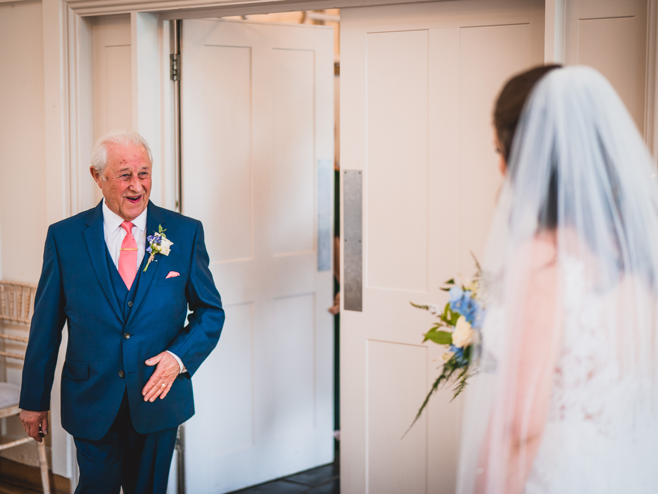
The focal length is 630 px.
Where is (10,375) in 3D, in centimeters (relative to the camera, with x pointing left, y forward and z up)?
(173, 348, -70)

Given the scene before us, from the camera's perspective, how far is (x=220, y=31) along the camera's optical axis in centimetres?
325

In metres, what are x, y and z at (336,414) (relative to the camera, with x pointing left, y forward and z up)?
(-0.05, 4.27, -1.12)

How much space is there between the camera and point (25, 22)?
10.7 feet

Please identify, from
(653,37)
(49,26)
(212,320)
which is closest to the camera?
(653,37)

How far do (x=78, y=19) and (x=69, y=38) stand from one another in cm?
10

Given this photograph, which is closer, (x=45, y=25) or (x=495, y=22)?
(x=495, y=22)

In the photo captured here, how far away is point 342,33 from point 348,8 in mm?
107

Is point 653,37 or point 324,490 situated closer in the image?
point 653,37

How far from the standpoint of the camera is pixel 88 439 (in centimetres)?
229

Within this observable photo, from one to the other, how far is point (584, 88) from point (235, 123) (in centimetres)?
227

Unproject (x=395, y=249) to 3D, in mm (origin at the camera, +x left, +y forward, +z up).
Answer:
(-291, 2774, -10)

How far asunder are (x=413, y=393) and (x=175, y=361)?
41.8 inches

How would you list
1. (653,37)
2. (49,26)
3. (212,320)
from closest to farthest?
(653,37) < (212,320) < (49,26)

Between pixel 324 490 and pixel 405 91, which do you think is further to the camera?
pixel 324 490

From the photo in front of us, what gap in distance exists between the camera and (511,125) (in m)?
1.39

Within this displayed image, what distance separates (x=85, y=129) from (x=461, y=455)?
2.51m

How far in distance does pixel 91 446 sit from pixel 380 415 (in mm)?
1226

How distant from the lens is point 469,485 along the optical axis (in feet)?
4.75

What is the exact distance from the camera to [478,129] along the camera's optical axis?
8.43 feet

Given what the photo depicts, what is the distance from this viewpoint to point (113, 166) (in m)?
2.32

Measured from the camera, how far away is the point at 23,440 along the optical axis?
319 centimetres

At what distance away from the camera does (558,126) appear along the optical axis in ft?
4.40
